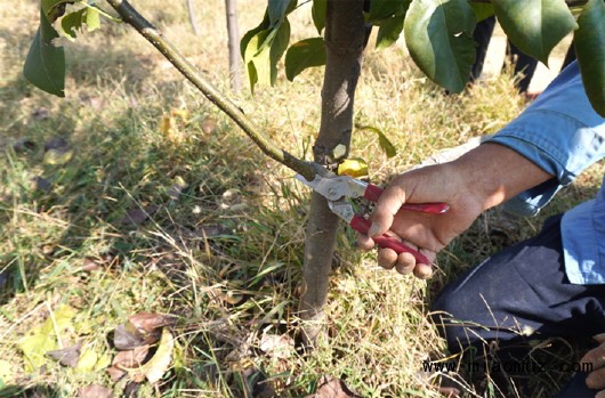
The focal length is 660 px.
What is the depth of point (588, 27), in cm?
51.5
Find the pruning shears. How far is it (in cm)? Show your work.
Location: (369, 193)
Edge pixels: (297, 175), (429, 262)
Apparent size = √((429 − 297)² + (262 − 175)²) = 158 px
True size ≈ 19.8 cm
Distance from the camera = focal length × true size / apparent size = 660 × 19.8 / 158 = 82.7 cm
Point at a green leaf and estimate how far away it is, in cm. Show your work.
Location: (46, 61)
Edge pixels: (40, 9), (49, 92)
Apparent size = √((49 − 40)² + (92 − 9)²) = 83 px
True size ≈ 8.4 cm
Distance from the camera = focal length × true size / apparent size = 660 × 8.4 / 83 = 66.8 cm
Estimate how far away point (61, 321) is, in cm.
106.8
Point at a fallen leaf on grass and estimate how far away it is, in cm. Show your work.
Location: (45, 338)
Edge pixels: (25, 370), (69, 307)
Apparent size = √((69 − 25)² + (370 − 307)²) = 77 px
True size ≈ 12.1 cm
Distance from the camera = focal length × true size / apparent size = 660 × 12.1 / 77 = 103.7 cm
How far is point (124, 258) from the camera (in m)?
1.150
